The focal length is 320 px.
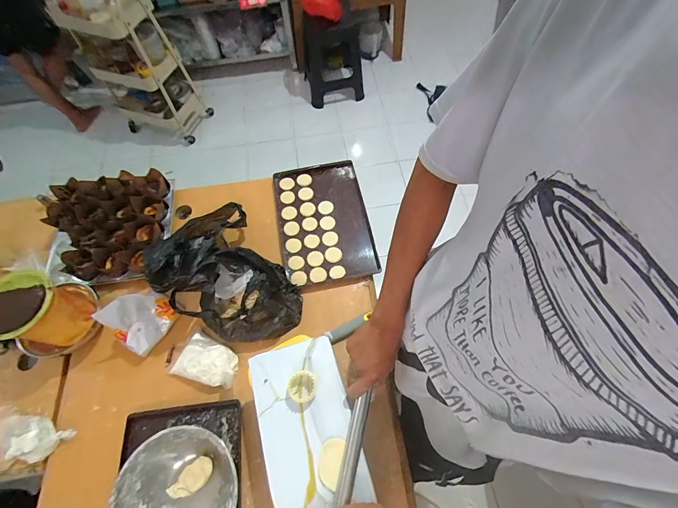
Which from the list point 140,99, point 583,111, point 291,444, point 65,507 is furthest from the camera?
point 140,99

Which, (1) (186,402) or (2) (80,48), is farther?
(2) (80,48)

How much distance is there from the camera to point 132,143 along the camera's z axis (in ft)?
5.68

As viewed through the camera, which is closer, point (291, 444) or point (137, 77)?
point (291, 444)

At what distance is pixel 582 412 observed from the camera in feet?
0.77

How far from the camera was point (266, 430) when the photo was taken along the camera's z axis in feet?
1.82

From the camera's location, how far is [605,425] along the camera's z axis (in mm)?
218

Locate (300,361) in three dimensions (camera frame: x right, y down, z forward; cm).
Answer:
(-7.4, 20.5, 61.0)

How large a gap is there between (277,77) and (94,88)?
117.6 centimetres

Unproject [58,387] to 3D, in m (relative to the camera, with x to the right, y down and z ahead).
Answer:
(-0.618, 0.294, 0.704)

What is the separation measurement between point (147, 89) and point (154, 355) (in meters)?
1.45

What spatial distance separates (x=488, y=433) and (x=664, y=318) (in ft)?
0.86

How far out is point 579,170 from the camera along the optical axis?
209 millimetres

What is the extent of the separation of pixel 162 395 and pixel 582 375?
0.79m

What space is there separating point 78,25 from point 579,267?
5.926 feet

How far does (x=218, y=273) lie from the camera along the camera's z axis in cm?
72.0

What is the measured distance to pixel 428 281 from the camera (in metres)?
0.46

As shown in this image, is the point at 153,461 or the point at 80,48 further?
the point at 80,48

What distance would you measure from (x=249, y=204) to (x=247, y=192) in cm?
3.7

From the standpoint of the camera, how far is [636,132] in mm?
173

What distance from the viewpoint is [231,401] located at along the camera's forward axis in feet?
2.23

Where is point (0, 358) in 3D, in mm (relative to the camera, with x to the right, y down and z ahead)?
(-767, 237, 725)

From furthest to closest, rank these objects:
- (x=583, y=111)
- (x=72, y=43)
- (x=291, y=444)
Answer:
(x=72, y=43), (x=291, y=444), (x=583, y=111)
